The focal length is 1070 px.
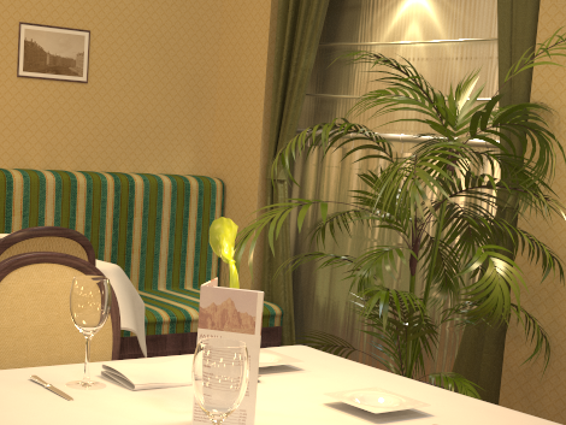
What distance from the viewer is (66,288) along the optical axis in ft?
9.24

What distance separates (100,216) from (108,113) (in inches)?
24.3

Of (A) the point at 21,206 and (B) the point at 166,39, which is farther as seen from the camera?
(B) the point at 166,39

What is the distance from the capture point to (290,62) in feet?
20.1

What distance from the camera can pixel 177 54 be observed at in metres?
6.40

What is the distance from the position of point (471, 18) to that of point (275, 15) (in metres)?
1.31

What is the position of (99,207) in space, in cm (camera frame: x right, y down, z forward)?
(-103, -3, 595)

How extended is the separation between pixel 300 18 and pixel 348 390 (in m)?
4.08

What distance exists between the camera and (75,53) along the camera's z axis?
5960 millimetres

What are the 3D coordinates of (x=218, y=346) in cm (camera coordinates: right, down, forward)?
(-10, 21, 166)

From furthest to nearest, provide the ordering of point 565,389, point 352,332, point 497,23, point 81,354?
point 352,332 → point 497,23 → point 565,389 → point 81,354

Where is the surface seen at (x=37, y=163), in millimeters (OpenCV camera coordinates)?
(-1363, -276, 5881)

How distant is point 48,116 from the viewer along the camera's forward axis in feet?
19.3

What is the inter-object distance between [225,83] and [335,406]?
452cm

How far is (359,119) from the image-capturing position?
5.98 meters

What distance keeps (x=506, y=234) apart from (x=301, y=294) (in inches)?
75.5

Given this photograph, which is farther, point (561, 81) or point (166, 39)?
point (166, 39)

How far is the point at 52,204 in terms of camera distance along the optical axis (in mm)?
5759

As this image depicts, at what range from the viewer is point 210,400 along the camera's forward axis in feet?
5.21

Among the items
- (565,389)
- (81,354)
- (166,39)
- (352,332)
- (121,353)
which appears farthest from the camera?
(166,39)

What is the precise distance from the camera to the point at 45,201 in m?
5.73

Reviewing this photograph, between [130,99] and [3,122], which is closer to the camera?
[3,122]

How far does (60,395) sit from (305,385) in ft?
1.84
